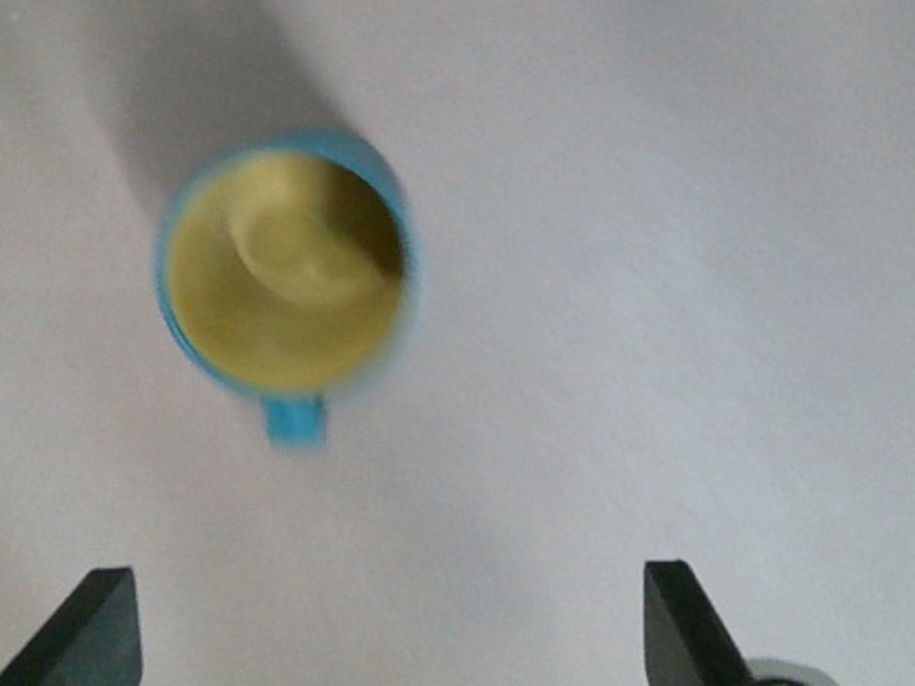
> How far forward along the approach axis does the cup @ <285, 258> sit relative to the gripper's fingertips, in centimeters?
About 19.7 centimeters along the axis.
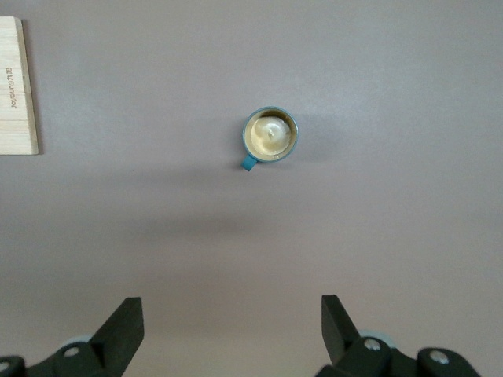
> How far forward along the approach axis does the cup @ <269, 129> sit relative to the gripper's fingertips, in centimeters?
About 39.5 centimeters along the axis.
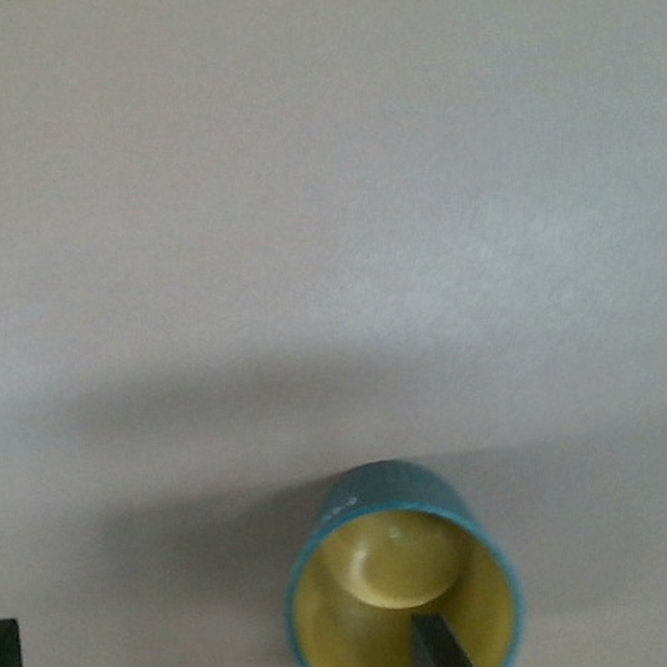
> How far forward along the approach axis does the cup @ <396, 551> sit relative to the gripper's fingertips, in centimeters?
About 15.8 centimeters along the axis.
